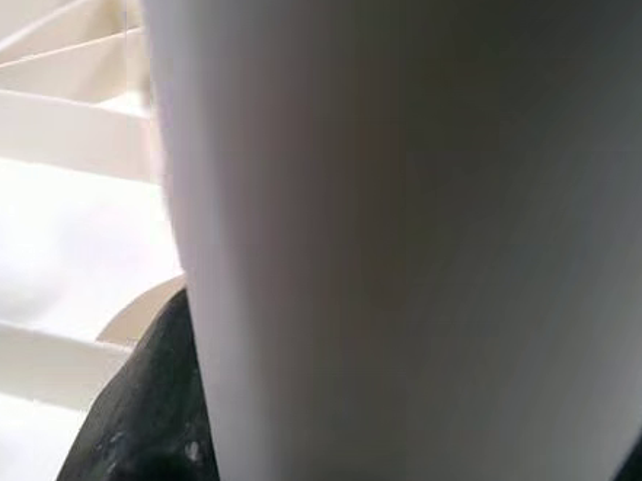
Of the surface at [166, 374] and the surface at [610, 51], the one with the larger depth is the surface at [166, 374].
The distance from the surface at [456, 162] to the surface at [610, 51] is 14 millimeters.
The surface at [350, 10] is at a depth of 43 millimeters.
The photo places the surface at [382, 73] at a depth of 45 millimeters.
